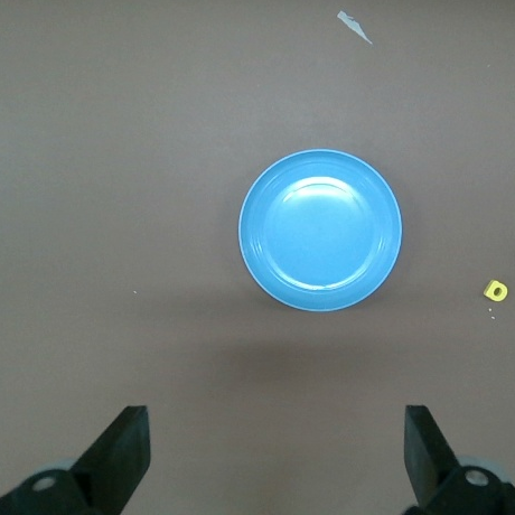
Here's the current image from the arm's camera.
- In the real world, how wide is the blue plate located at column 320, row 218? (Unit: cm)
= 19.7
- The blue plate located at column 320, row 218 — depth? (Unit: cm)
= 54.3
